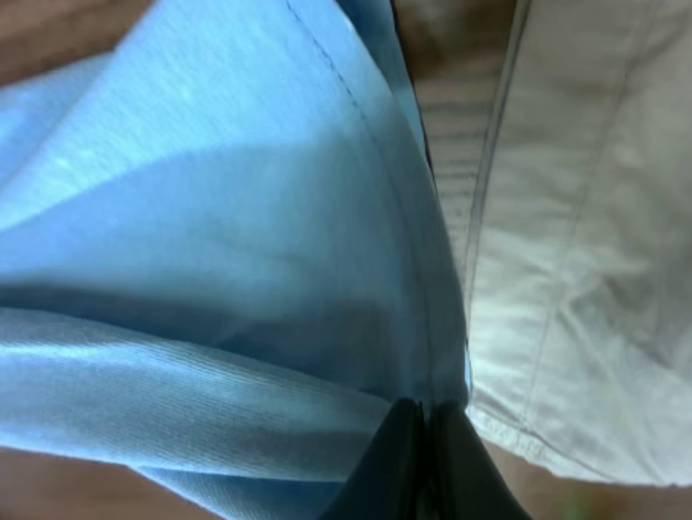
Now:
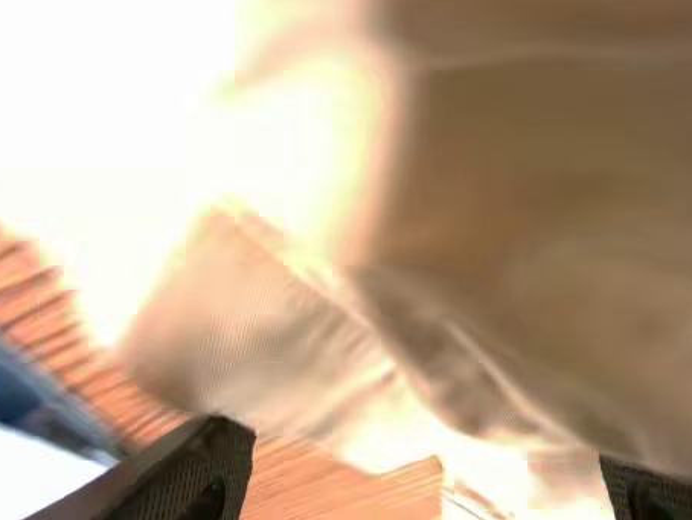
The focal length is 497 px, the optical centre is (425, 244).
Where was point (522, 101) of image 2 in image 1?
out of view
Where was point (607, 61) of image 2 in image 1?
out of view
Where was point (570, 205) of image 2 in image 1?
out of view
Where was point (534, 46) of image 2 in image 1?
out of view
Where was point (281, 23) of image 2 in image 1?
out of view
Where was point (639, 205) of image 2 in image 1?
out of view
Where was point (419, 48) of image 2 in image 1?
out of view
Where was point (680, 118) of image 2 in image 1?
out of view
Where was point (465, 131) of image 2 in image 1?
out of view
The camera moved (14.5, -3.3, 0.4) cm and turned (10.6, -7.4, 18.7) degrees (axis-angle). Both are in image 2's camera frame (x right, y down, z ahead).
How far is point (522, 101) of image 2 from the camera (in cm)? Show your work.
Same point in image 1: out of view, so can't triangulate
Estimated depth ≈ 10.3 cm
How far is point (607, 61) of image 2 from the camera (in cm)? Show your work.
Same point in image 1: out of view, so can't triangulate
Estimated depth ≈ 9.9 cm
